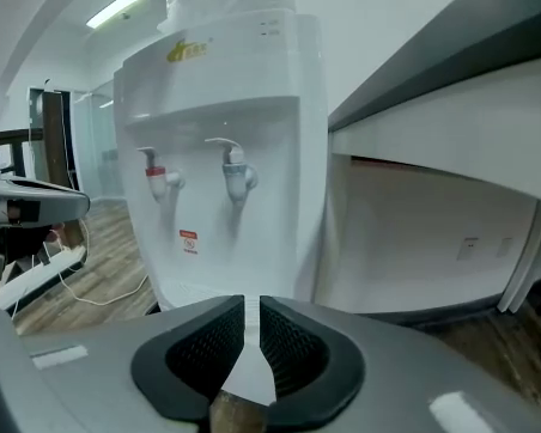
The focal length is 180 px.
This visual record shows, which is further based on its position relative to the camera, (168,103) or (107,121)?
(107,121)

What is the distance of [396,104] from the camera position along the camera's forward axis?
0.125m

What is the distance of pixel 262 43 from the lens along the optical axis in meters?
0.132

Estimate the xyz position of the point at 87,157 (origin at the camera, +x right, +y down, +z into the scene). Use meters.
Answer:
(-3.358, -1.062, 2.278)

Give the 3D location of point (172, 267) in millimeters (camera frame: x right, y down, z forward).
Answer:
(-173, 94, 293)

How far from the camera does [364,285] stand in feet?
1.952

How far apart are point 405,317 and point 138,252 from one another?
1.638 metres

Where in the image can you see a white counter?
[468,122]

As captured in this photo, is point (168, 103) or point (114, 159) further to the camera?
point (114, 159)

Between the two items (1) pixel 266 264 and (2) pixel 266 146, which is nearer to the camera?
(2) pixel 266 146

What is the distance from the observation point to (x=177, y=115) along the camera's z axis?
181 millimetres

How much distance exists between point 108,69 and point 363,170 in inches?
152.03

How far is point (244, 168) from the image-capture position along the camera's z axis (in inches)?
7.03

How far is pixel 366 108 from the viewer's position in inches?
5.98

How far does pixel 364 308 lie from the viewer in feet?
2.099

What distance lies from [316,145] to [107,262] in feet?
4.911

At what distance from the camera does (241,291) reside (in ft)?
0.930

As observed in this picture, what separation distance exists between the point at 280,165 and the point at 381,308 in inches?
28.92
